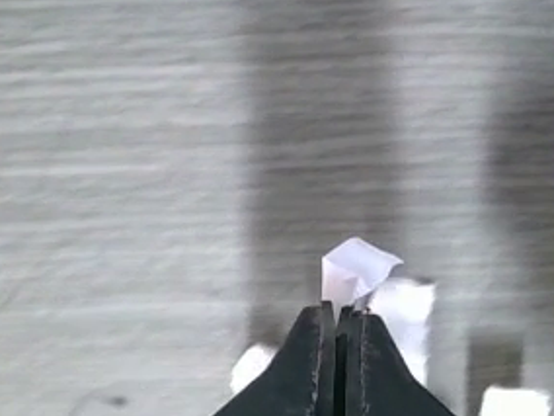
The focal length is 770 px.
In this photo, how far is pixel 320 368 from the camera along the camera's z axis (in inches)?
4.29

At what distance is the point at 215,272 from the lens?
6.74 inches

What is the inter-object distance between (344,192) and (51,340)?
0.075m

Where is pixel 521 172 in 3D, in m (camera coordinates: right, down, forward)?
(0.052, -0.008, 0.159)

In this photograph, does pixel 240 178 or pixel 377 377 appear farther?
pixel 240 178

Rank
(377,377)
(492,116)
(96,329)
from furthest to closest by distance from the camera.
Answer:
(96,329) → (492,116) → (377,377)

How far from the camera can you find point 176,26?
15.5 centimetres

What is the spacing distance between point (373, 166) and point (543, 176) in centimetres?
3.7

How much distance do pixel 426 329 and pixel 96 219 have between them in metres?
0.077

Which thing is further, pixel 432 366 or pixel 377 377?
pixel 432 366

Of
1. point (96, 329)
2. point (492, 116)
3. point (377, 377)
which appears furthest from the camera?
point (96, 329)

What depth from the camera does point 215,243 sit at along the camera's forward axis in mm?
169

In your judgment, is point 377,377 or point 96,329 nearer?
point 377,377

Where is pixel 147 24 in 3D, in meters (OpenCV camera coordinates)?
(-0.025, -0.036, 0.155)

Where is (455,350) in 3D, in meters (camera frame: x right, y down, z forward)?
(0.041, 0.033, 0.173)

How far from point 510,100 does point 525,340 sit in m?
0.056

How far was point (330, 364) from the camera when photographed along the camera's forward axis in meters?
0.110

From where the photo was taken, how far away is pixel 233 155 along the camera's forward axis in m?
0.162

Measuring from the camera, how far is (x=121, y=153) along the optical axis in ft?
0.538

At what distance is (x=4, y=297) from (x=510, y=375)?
0.117 metres

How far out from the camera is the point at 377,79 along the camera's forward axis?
0.510 feet

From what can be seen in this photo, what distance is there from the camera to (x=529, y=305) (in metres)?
0.169
